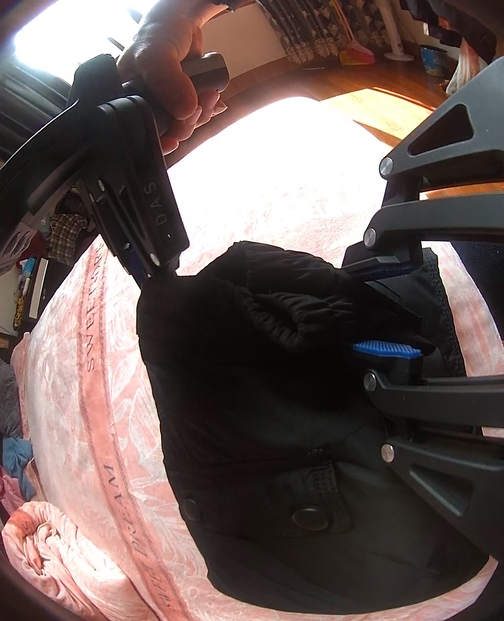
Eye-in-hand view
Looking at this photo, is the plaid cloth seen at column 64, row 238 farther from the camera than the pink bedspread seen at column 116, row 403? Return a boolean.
True

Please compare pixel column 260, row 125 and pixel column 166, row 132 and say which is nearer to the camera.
Pixel column 166, row 132

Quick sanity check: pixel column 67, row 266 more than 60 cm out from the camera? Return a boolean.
True

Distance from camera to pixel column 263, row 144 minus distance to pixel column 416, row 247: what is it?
23.5 cm

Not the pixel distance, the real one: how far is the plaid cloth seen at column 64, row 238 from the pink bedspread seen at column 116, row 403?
189.5 cm

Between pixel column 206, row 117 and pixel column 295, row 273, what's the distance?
14.4 cm

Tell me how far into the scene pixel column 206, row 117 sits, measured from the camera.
13.1 cm

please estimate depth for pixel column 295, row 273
9.9 cm

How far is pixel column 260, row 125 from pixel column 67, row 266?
176.1 cm

